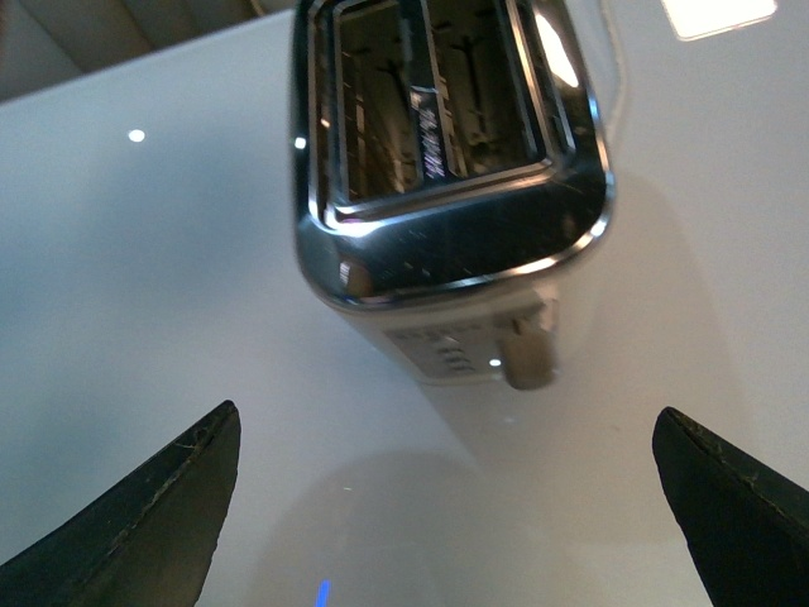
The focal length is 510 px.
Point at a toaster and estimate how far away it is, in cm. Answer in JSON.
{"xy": [453, 186], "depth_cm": 23.3}
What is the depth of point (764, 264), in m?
0.371
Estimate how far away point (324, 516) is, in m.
0.387
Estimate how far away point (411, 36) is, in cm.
27.9
